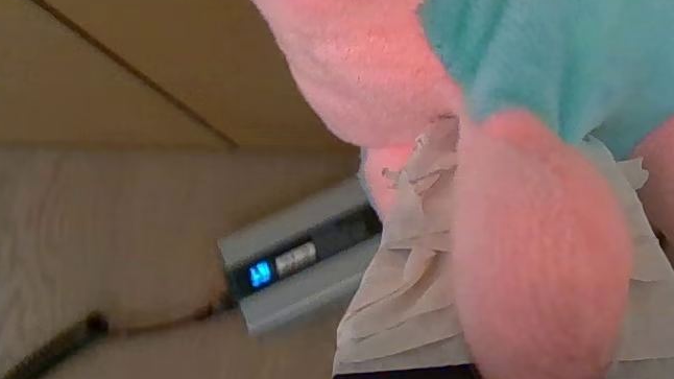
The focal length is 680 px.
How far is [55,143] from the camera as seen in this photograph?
84.7 centimetres

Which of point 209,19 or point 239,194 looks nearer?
point 209,19

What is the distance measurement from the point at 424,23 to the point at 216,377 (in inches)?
27.71

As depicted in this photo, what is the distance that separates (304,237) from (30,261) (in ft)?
1.153

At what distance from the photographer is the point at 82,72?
61.1 centimetres

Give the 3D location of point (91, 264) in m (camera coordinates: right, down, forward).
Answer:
(-0.280, 0.086, 0.837)

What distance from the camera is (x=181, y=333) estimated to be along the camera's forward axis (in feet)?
2.592

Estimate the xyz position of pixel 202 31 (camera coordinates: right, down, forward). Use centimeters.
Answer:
(-9.6, -11.5, 51.0)

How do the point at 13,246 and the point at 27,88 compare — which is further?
the point at 13,246

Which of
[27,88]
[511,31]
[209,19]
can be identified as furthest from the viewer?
[27,88]

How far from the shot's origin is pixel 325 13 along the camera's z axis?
0.393 feet

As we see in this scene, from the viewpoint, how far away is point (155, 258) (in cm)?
81.8

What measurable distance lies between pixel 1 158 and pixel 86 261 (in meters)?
0.182

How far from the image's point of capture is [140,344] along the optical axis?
79.9 centimetres

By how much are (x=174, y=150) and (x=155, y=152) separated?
2.3 centimetres

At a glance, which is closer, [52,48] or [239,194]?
[52,48]

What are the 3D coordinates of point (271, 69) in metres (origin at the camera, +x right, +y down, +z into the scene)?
(-0.051, -0.098, 0.561)

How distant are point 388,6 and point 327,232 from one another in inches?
23.85

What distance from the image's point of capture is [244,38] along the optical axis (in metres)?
0.509

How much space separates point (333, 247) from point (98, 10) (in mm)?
328

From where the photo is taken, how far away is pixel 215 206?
2.673 feet

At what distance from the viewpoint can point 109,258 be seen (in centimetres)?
83.3

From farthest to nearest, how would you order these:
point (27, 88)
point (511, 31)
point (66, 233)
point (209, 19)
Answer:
point (66, 233), point (27, 88), point (209, 19), point (511, 31)
